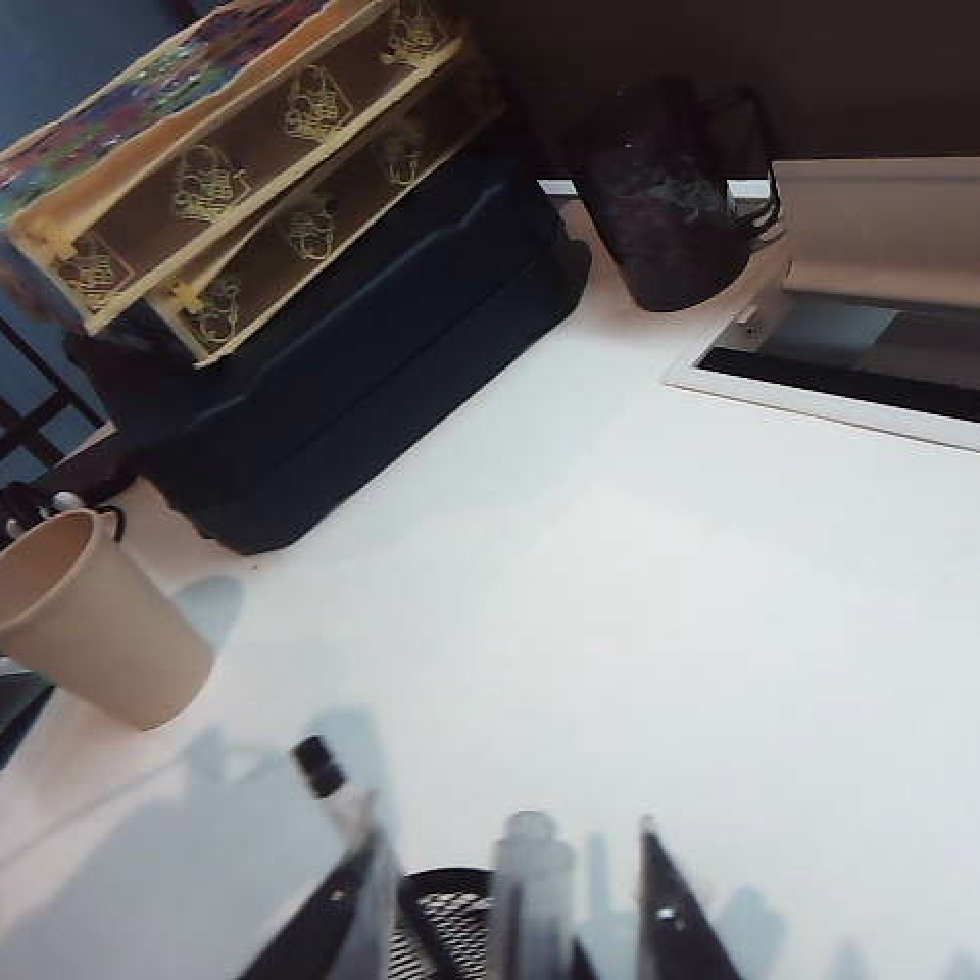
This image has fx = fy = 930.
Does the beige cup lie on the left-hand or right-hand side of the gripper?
left
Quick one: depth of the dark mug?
approximately 47.0 cm
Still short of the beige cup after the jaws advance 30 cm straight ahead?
no
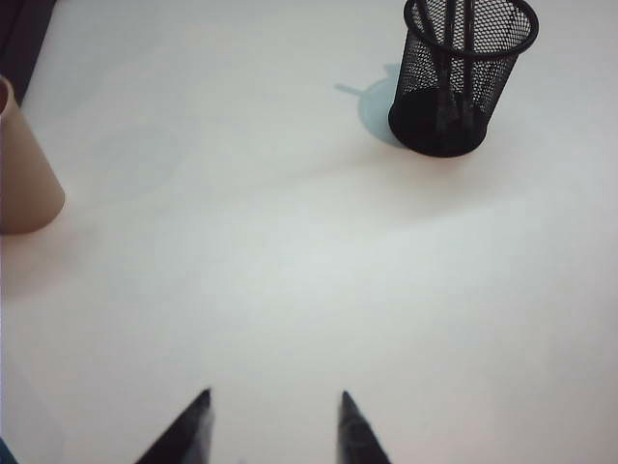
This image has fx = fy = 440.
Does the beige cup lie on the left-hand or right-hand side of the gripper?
left
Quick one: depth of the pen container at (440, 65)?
approximately 29.3 cm
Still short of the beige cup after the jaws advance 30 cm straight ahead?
no
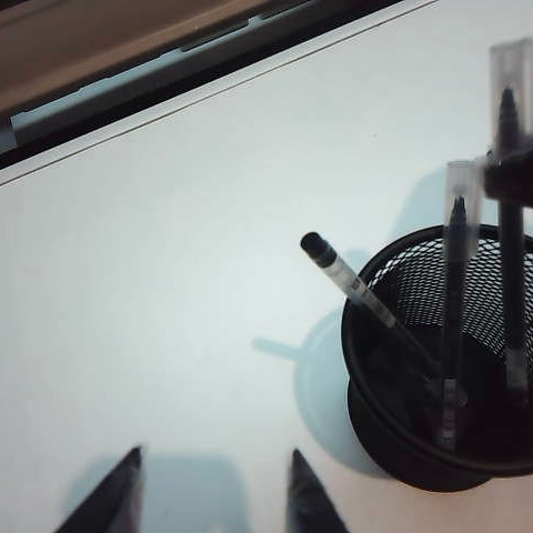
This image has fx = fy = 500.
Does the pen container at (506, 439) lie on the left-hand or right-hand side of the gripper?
right
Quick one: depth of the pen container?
approximately 23.5 cm
